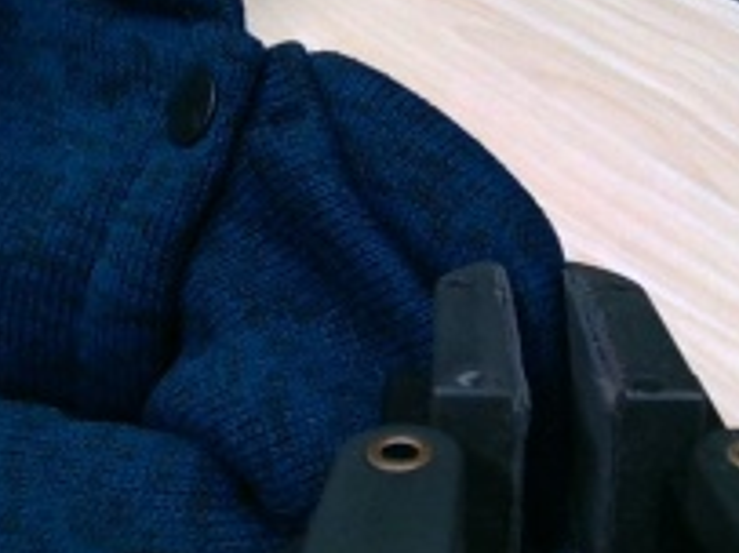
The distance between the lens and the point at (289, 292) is 106 millimeters.
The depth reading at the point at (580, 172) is 301 millimeters.
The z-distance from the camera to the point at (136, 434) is 96 millimeters.
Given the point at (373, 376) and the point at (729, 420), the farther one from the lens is the point at (729, 420).
